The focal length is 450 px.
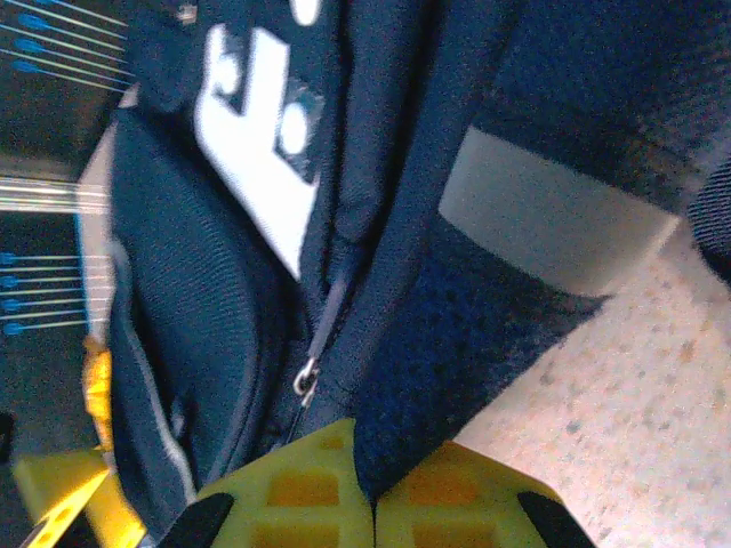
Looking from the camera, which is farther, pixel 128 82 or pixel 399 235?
pixel 128 82

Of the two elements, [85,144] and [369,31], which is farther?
[85,144]

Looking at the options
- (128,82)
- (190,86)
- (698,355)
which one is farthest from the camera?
(128,82)

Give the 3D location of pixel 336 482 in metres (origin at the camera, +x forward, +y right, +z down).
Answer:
(0.068, -0.005, 0.031)

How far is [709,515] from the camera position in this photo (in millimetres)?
121

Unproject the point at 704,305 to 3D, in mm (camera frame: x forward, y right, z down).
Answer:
(120, 91, 7)

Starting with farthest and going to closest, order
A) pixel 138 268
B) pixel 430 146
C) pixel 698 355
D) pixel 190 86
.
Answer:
pixel 138 268, pixel 190 86, pixel 698 355, pixel 430 146

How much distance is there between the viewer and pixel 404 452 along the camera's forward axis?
6.1 centimetres

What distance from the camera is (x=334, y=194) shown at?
0.122 meters

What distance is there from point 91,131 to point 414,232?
64.0cm

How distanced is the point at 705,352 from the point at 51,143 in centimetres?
74.0

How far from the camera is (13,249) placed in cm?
69.0

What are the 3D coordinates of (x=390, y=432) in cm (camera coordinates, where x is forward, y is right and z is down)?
(6.1, 0.3, 2.1)

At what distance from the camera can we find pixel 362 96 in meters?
0.110

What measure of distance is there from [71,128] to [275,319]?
0.596m

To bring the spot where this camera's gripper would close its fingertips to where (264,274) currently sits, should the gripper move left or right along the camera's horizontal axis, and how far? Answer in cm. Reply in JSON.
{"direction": "left", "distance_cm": 3.5}

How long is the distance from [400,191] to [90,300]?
2.386 ft

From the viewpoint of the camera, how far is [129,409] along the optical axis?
9.16 inches

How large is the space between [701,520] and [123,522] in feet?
1.060

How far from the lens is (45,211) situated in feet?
2.352

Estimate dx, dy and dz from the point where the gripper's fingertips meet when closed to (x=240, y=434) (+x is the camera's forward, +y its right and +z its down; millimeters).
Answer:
(59, -45, 19)

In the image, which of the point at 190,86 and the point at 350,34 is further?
the point at 190,86

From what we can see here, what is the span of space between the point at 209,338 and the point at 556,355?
123 millimetres

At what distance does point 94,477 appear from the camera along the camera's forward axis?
0.769ft

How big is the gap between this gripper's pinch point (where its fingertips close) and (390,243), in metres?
0.047

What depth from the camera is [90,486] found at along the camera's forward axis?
0.766 feet

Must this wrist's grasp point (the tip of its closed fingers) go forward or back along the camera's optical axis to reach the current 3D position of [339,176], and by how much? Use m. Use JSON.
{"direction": "forward", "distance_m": 0.027}
